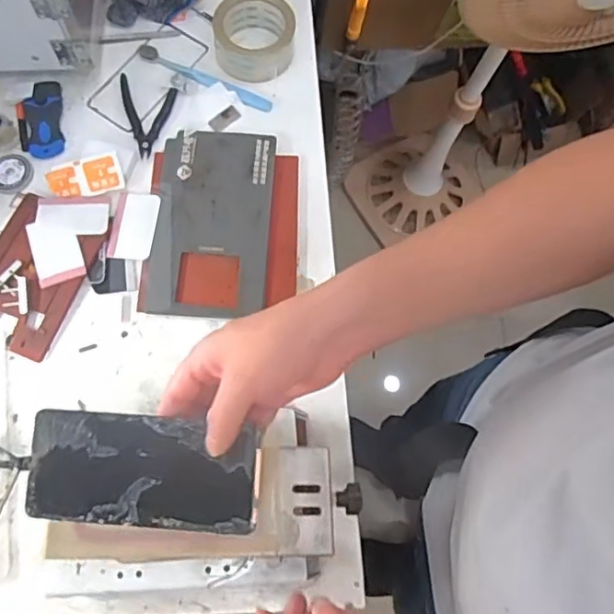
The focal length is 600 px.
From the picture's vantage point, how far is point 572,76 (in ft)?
4.707

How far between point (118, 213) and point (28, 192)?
10.7 centimetres

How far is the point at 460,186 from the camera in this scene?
4.851ft

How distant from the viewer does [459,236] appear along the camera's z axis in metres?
0.375

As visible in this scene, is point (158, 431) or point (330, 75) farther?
point (330, 75)

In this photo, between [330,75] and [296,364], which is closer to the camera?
[296,364]

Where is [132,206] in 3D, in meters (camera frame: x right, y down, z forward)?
(-0.200, -0.115, 0.658)

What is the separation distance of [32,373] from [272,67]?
44.5cm

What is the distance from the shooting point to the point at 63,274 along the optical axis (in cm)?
62.2

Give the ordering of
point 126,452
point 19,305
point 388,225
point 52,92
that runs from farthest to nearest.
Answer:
1. point 388,225
2. point 52,92
3. point 19,305
4. point 126,452

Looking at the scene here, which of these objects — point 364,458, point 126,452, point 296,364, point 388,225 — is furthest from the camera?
point 388,225

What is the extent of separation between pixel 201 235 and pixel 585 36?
58.6 centimetres

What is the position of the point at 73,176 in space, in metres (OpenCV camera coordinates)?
(-0.267, -0.150, 0.652)

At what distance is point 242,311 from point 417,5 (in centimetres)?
60.1

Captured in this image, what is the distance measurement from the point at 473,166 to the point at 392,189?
219 mm

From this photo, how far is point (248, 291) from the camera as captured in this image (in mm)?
649

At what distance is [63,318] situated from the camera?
0.622 metres

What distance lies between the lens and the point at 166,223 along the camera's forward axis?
2.139 ft

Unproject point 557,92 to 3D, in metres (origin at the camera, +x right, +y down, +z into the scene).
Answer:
(0.604, -0.525, 1.464)

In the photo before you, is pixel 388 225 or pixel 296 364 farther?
pixel 388 225

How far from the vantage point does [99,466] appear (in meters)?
0.396

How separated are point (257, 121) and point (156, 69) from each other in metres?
0.144

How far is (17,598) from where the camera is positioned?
548mm
